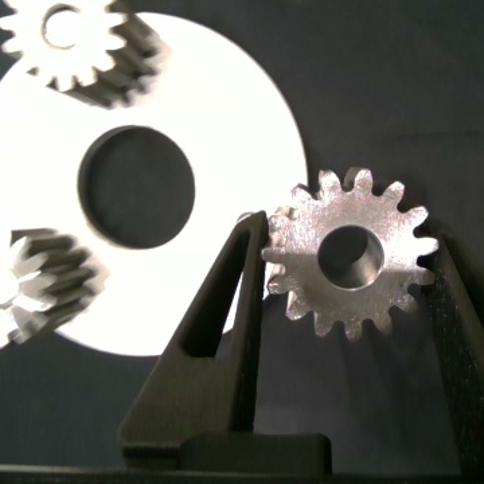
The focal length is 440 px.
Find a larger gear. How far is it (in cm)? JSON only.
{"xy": [351, 291], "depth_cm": 10.6}
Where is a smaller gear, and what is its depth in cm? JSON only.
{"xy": [16, 287], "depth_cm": 15.0}
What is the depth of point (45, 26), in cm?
14.6
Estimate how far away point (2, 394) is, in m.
0.191
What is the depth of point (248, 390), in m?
0.080
